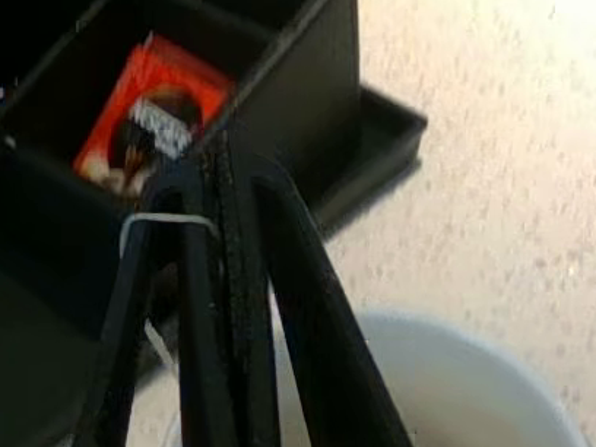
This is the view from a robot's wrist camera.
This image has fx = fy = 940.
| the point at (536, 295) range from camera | 0.36 m |
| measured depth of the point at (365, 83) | 0.40 m |
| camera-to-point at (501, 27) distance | 0.45 m |
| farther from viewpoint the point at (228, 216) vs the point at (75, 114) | The point at (75, 114) |
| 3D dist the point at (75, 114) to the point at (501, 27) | 0.20 m |
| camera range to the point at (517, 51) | 0.44 m |
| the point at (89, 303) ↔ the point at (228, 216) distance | 0.26 m |
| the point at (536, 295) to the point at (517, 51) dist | 0.13 m |
